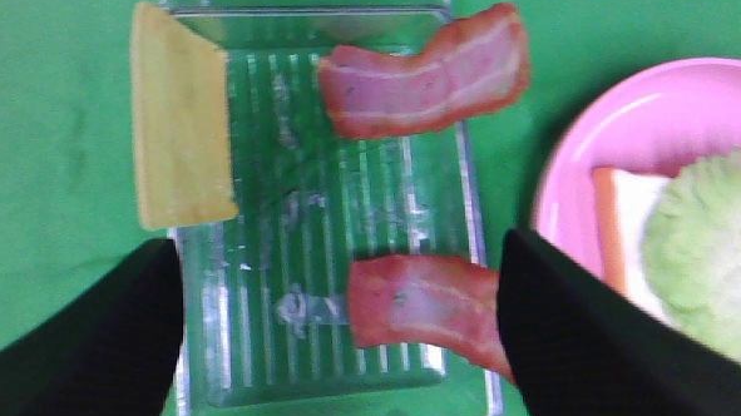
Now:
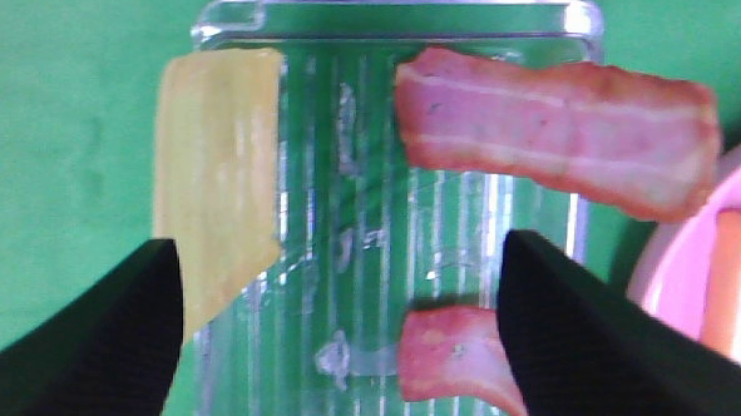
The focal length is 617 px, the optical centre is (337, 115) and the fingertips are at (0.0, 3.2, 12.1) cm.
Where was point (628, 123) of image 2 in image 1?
[475, 51]
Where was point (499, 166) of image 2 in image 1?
[405, 128]
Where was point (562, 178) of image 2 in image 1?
[447, 115]
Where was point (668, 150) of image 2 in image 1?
[500, 55]
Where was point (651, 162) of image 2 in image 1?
[493, 70]
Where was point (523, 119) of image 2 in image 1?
[417, 90]
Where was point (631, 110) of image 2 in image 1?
[474, 42]
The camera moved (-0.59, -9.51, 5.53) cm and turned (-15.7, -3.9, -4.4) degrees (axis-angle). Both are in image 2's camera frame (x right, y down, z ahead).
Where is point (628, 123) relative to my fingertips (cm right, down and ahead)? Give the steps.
In image 1: (475, 51)
Lens distortion: small
With the camera's turn undone = (475, 51) rotated by (15.7, 3.9, 4.4) degrees = (543, -119)
Parallax in y = -119 − 123 = -242 px
Pixels from centre = -119 − 115 = -234 px
Depth = (focal length × move down − pixels from centre × move ahead) / parallax = (617 × (-9.51) − (-234) × 5.53) / (-242) = (-5867.67 − (-1294.02)) / (-242) = -4573.65 / (-242) = 18.9 cm
Right of the camera = (x − centre x) × depth / focal length = (628 − 337) × 18.9 / 617 = 8.9 cm
Down from the camera = (y − centre y) × depth / focal length = (123 − 115) × 18.9 / 617 = 0.2 cm
Offset = (right, down, depth) − fingertips = (8.9, 0.2, 18.9) − (0.0, 3.2, 12.1) = (8.9, -3.0, 6.8) cm
If I closed now, would that point be between the fingertips? no
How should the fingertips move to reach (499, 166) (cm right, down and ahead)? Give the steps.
In image 1: (405, 128)
Lens distortion: small
With the camera's turn undone = (405, 128) rotated by (15.7, 3.9, 4.4) degrees = (456, -38)
Parallax in y = -38 − 166 = -204 px
Pixels from centre = -38 − 115 = -153 px
Depth = (focal length × move down − pixels from centre × move ahead) / parallax = (617 × (-9.51) − (-153) × 5.53) / (-204) = (-5867.67 − (-846.09)) / (-204) = -5021.58 / (-204) = 24.6 cm
Right of the camera = (x − centre x) × depth / focal length = (499 − 337) × 24.6 / 617 = 6.5 cm
Down from the camera = (y − centre y) × depth / focal length = (166 − 115) × 24.6 / 617 = 2.0 cm
Offset = (right, down, depth) − fingertips = (6.5, 2.0, 24.6) − (0.0, 3.2, 12.1) = (6.5, -1.2, 12.5) cm
If I closed now, would that point be between the fingertips? no
